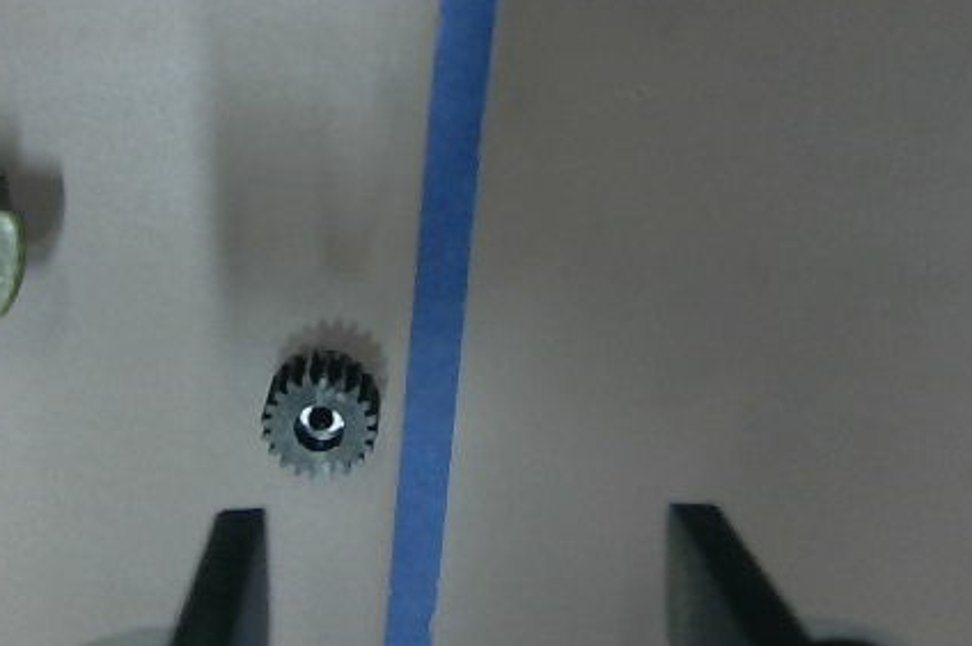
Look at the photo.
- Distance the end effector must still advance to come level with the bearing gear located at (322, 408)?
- The bearing gear located at (322, 408) is 0.043 meters ahead.
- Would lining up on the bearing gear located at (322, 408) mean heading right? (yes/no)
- no
